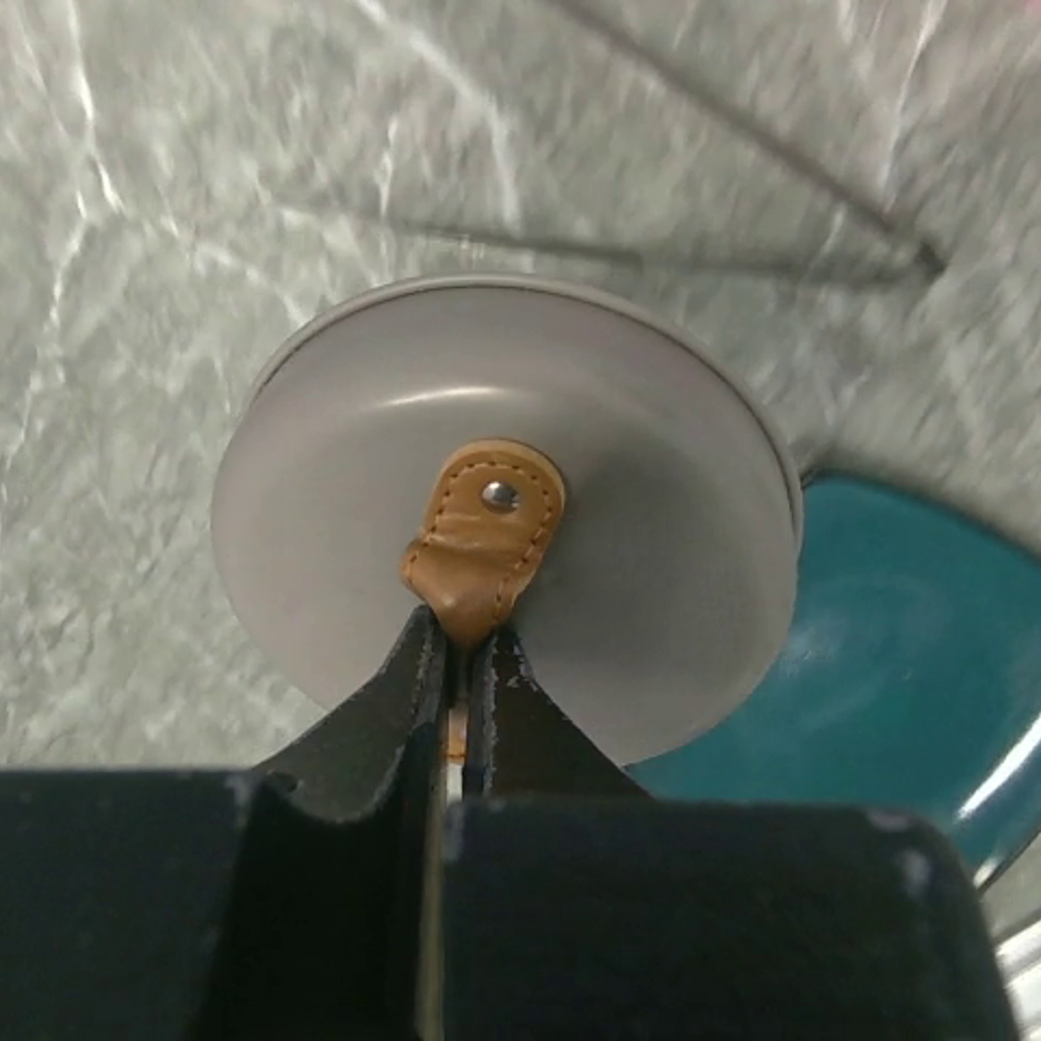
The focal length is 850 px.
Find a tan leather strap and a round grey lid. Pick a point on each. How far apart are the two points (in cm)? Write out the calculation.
Tan leather strap: pixel (473, 558), depth ~ 12.6 cm
Round grey lid: pixel (651, 619), depth ~ 14.1 cm
Gap in the image plane ~ 3.1 cm
Depth gap = 14.1 - 12.6 = 1.5 cm
Straight-line distance = sqrt(gap in the image plane**2 + depth gap**2) = sqrt(3.1**2 + 1.5**2) = 3.4 cm
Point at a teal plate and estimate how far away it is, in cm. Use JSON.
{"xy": [950, 684], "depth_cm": 37.2}
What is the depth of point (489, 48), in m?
0.355
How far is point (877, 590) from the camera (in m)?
0.366
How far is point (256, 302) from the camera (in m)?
0.392
